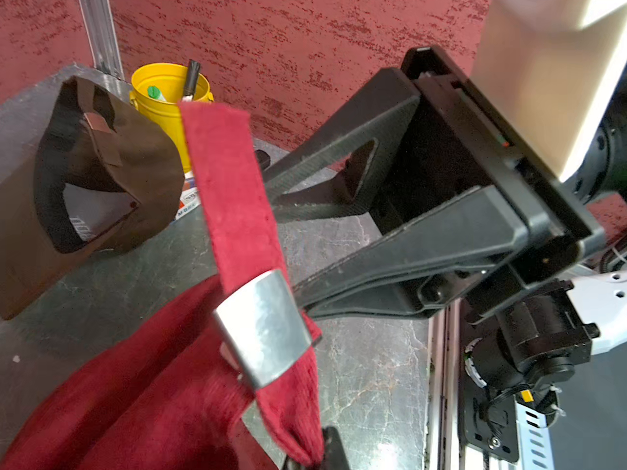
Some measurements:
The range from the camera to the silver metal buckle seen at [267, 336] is 8.1 centimetres.
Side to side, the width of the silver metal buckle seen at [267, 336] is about 1.9 centimetres.
